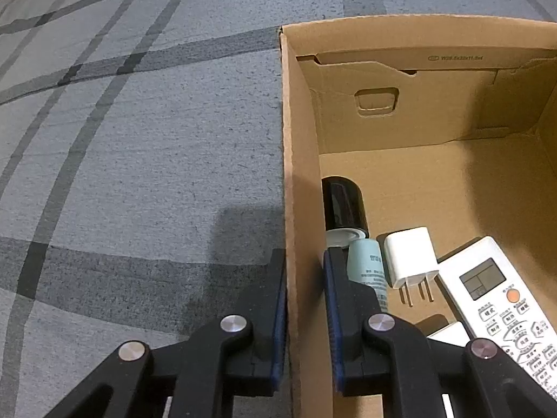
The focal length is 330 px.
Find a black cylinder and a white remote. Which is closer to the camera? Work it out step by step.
Black cylinder: at (343, 203), depth ~ 20.2 cm
White remote: at (515, 313), depth ~ 15.5 cm
Compare the depths: 15.5 < 20.2
Closer: white remote
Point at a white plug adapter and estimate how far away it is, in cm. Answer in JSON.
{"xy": [410, 259], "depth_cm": 18.3}
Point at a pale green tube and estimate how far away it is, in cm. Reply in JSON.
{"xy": [366, 267], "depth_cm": 18.5}
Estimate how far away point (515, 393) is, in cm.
4.9
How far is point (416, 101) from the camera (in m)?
0.220
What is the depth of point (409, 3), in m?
0.398
